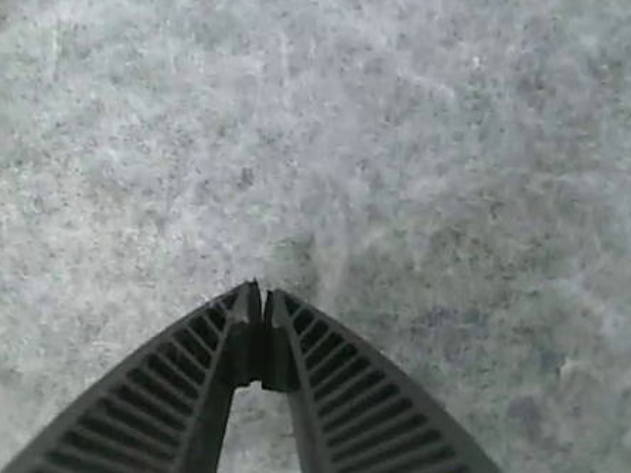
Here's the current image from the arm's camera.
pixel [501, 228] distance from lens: 0.142 m.
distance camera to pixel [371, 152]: 0.150 m.
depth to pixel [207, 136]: 0.155 m.
